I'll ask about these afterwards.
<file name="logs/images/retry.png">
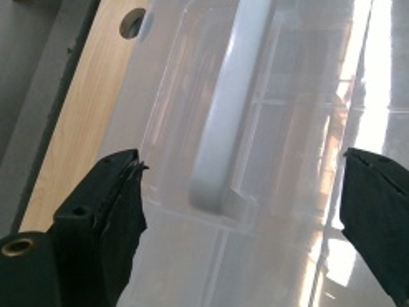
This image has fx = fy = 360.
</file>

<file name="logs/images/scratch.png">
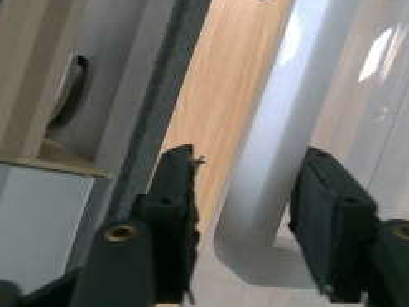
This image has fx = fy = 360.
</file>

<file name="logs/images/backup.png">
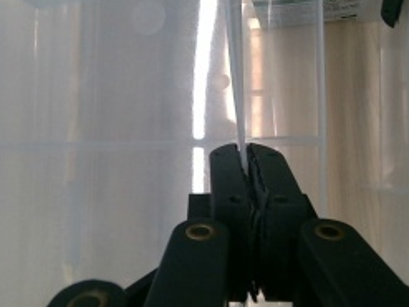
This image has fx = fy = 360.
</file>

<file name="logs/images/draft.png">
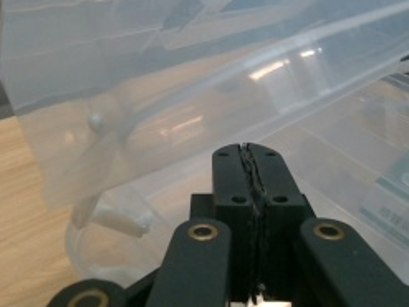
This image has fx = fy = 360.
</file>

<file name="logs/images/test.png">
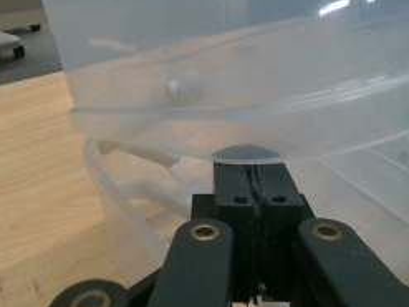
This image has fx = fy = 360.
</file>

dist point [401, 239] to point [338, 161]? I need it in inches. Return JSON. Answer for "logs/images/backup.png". {"result_in": 2.7}
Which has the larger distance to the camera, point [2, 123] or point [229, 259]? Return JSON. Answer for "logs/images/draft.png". {"result": "point [2, 123]"}
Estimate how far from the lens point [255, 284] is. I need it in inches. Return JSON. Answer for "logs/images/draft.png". {"result_in": 3.4}
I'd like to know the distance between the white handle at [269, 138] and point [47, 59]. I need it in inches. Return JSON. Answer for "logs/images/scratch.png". {"result_in": 53.2}
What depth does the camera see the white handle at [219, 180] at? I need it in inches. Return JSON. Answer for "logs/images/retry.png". {"result_in": 4.7}
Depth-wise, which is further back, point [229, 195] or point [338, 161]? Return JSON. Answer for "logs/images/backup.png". {"result": "point [338, 161]"}
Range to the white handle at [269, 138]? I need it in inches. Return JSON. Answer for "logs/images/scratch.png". {"result_in": 3.6}
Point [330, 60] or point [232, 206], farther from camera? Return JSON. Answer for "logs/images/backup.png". {"result": "point [330, 60]"}
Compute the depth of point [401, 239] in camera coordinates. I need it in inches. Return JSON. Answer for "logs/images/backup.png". {"result_in": 9.8}
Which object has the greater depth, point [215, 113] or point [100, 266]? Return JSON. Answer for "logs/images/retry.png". {"result": "point [215, 113]"}
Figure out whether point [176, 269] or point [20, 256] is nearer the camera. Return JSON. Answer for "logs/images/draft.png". {"result": "point [176, 269]"}
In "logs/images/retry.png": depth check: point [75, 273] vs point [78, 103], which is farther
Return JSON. {"result": "point [78, 103]"}
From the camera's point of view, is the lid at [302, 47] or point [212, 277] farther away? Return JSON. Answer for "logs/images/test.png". {"result": "lid at [302, 47]"}
